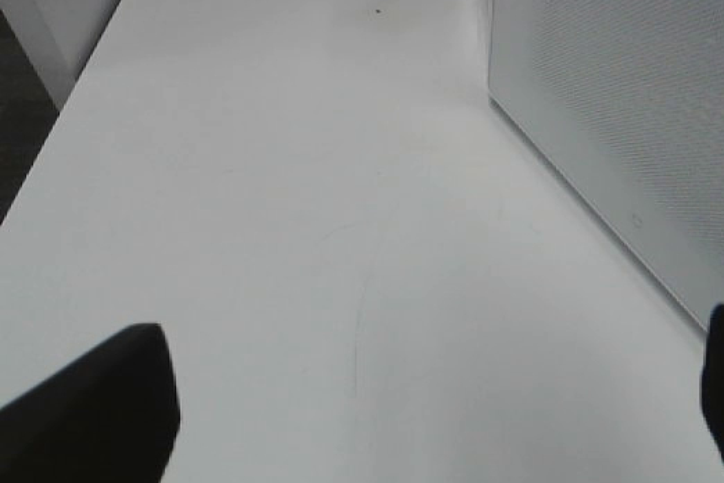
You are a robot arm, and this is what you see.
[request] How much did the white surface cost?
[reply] The photo can't show what the surface cost.
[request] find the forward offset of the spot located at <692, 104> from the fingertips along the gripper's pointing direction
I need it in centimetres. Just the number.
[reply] 23.3
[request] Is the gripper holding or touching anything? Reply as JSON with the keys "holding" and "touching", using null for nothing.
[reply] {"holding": null, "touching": null}
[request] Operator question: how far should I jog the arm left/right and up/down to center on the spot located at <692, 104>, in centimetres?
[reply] right 12.7, up 0.2
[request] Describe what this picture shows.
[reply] Two dark gripper fingers reach in at the lower edges over a mostly bare white surface with faint marks, and a pale panel with a finely textured face stands along the right side.
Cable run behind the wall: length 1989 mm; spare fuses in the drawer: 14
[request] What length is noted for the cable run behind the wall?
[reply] 1989 mm
